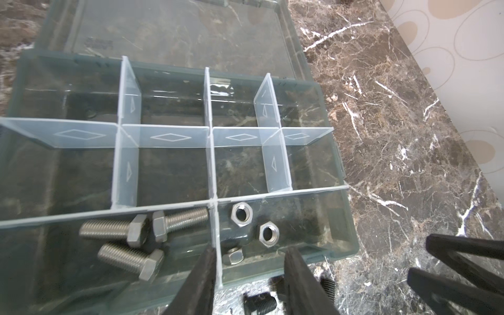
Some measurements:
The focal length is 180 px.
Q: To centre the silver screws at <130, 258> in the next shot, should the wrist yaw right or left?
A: left
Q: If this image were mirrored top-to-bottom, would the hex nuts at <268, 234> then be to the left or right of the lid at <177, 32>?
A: right
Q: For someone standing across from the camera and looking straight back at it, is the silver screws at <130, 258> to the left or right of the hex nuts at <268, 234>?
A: right
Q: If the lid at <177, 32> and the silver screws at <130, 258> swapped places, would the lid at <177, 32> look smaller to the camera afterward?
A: no
